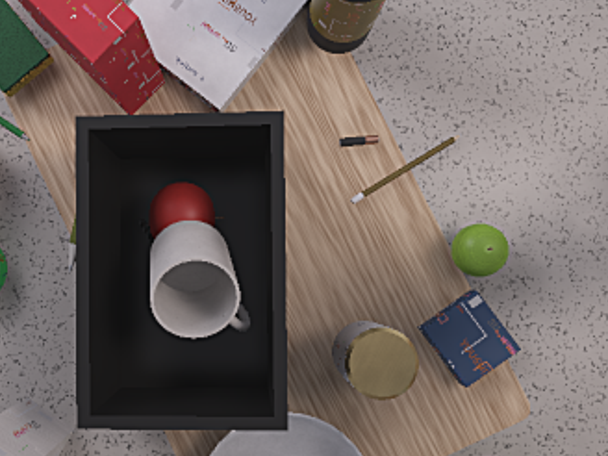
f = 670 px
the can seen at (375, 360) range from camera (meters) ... 0.697
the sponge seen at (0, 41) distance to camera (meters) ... 0.769
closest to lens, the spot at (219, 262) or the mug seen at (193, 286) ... spot at (219, 262)
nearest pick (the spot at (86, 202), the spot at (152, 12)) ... spot at (86, 202)
